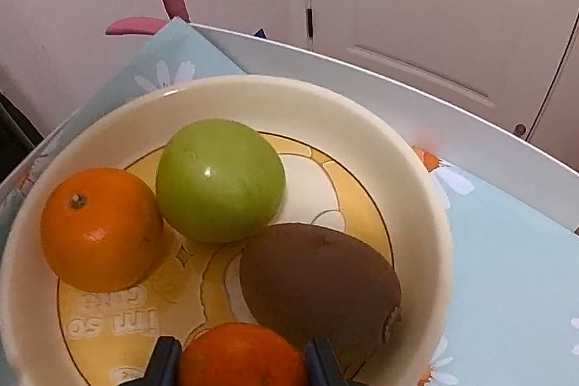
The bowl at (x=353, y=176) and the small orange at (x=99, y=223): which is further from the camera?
The bowl
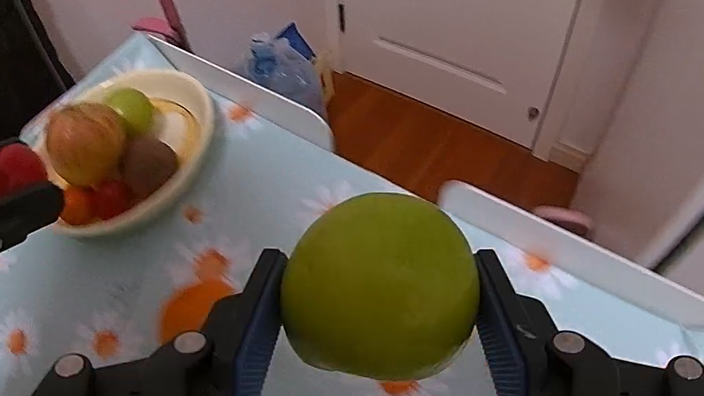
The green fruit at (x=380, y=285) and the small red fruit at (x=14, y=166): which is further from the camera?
The small red fruit
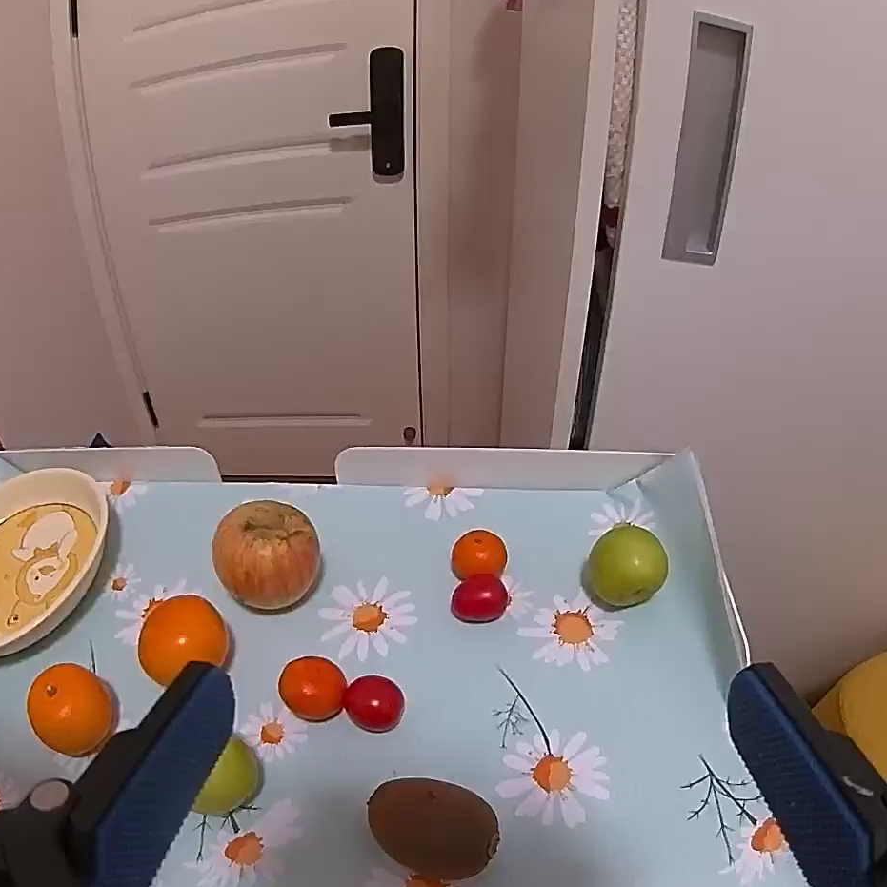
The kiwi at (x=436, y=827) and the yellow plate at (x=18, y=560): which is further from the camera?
The yellow plate
